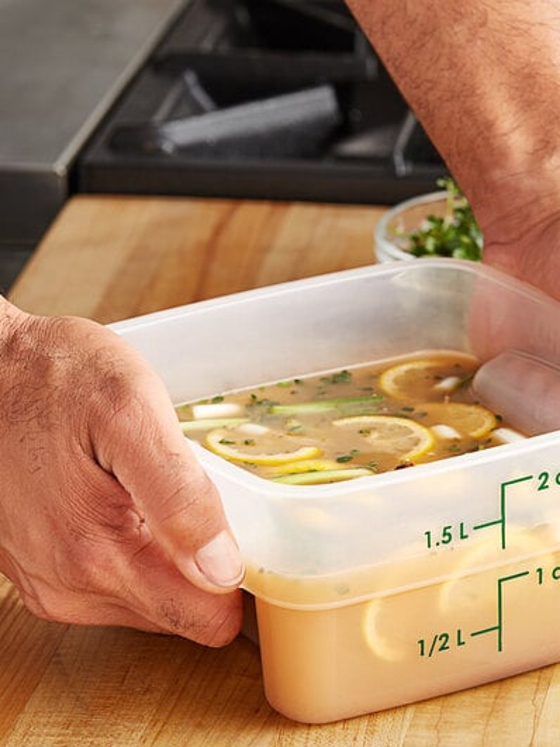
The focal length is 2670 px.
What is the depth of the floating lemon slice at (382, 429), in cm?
105.2
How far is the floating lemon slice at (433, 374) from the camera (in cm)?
112.4
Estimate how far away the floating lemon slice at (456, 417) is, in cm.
107.6
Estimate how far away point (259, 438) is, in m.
1.04
